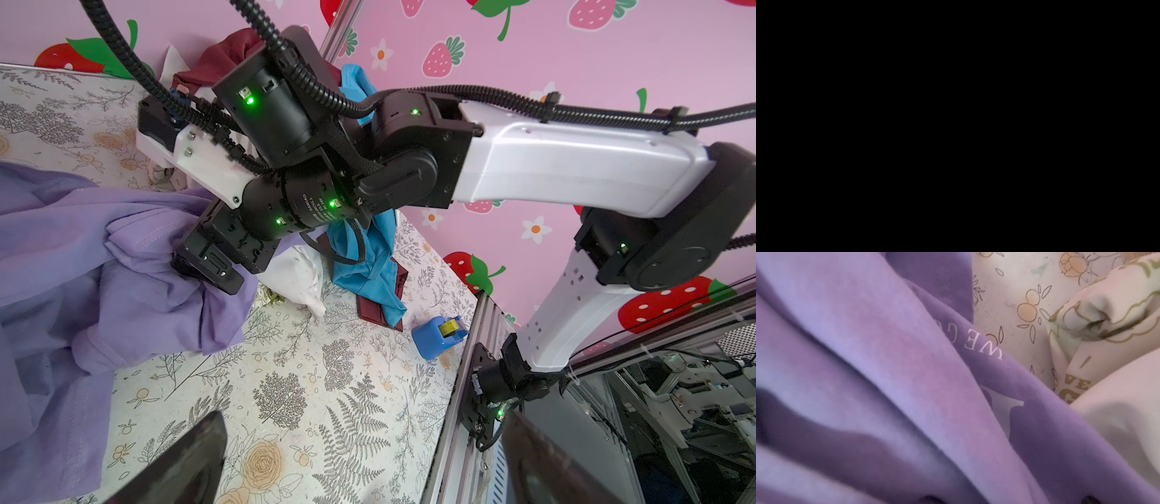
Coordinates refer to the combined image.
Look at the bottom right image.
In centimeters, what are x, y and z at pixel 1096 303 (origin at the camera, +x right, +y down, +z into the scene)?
(6.2, -3.1, 9.9)

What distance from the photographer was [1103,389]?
92mm

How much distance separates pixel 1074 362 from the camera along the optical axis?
4.62 inches

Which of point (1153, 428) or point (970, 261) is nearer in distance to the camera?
point (1153, 428)

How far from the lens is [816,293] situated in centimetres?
6.3

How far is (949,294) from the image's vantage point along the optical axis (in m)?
0.126

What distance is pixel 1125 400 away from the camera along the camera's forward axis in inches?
3.33

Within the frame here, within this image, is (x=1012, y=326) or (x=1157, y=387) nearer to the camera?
(x=1157, y=387)

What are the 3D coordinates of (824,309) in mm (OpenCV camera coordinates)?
(-35, -17, 63)

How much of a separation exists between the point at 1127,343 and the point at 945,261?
3.86 inches

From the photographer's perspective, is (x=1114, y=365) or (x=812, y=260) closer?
(x=812, y=260)

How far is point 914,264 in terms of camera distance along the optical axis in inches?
4.87

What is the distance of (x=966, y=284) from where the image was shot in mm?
127

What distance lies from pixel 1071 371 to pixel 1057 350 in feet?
0.055

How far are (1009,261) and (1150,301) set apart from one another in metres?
0.077

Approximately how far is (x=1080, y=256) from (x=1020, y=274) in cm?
4.4

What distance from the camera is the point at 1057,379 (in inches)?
5.15

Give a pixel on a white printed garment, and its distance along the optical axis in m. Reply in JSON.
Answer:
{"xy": [1123, 301], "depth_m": 0.094}
